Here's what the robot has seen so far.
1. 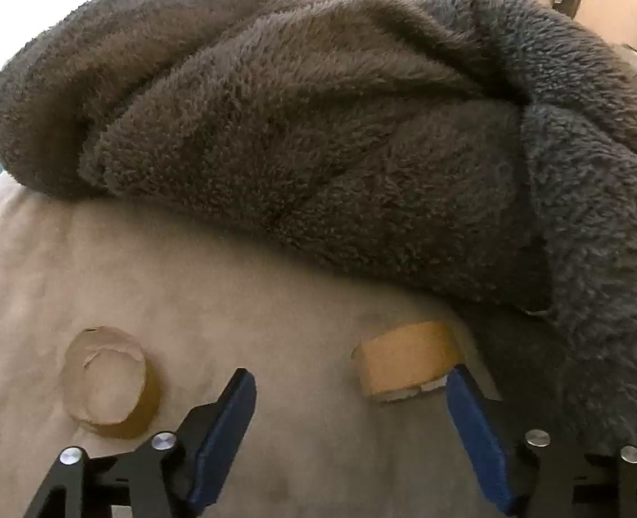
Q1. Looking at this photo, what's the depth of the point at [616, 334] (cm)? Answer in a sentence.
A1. Along the camera's viewing axis, the point at [616, 334] is 6.9 centimetres out.

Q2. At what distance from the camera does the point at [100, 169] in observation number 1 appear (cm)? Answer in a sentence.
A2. Relative to the camera, the point at [100, 169] in observation number 1 sits at a depth of 14.6 centimetres.

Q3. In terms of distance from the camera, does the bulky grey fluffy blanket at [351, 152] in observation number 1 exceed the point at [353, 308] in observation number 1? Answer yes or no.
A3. No.

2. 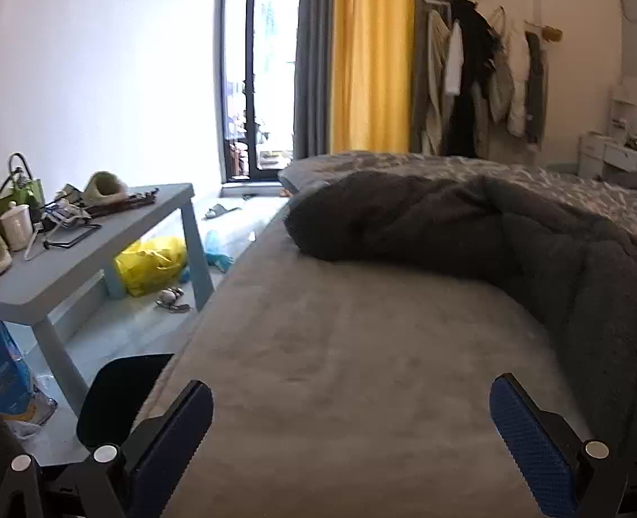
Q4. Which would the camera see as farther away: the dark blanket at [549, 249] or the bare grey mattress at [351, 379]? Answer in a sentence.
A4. Of the dark blanket at [549, 249] and the bare grey mattress at [351, 379], the more distant from the viewpoint is the dark blanket.

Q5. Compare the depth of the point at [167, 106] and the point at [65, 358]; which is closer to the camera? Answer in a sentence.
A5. Between the point at [65, 358] and the point at [167, 106], the nearer to the camera turns out to be the point at [65, 358].

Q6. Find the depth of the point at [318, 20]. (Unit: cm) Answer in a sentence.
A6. The estimated depth of the point at [318, 20] from the camera is 172.8 centimetres.

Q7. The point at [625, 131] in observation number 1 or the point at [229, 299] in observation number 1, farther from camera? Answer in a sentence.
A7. Of the point at [625, 131] in observation number 1 and the point at [229, 299] in observation number 1, the camera is farther from the point at [229, 299] in observation number 1.

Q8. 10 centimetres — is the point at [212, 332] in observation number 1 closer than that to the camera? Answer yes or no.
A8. No.

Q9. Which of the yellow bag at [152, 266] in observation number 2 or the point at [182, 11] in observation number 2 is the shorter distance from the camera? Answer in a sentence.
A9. Between the yellow bag at [152, 266] in observation number 2 and the point at [182, 11] in observation number 2, the one more in the foreground is the yellow bag at [152, 266] in observation number 2.

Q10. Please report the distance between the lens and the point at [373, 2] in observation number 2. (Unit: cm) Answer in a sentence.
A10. The scene depth at the point at [373, 2] in observation number 2 is 160.8 centimetres.

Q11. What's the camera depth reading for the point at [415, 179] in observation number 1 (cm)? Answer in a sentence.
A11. The point at [415, 179] in observation number 1 lies at roughly 13.1 centimetres from the camera.

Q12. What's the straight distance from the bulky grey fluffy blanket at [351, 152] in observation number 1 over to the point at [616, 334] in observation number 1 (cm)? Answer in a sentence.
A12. The real-world distance between the bulky grey fluffy blanket at [351, 152] in observation number 1 and the point at [616, 334] in observation number 1 is approximately 11.4 centimetres.

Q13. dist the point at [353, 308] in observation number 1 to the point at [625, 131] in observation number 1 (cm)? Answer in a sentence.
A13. The point at [353, 308] in observation number 1 and the point at [625, 131] in observation number 1 are 14.5 centimetres apart.

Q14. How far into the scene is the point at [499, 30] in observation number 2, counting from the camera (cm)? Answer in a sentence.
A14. The point at [499, 30] in observation number 2 has a depth from the camera of 149.0 centimetres.

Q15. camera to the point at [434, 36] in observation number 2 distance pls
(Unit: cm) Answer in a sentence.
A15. The picture puts the point at [434, 36] in observation number 2 at a depth of 152.5 centimetres.

